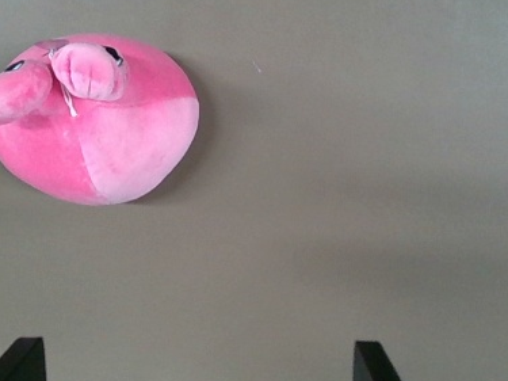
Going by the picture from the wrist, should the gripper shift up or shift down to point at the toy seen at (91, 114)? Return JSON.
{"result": "up"}
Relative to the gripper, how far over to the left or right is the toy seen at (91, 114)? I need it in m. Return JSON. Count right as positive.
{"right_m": -0.103}
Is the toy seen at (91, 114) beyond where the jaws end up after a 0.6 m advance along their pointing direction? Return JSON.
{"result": false}
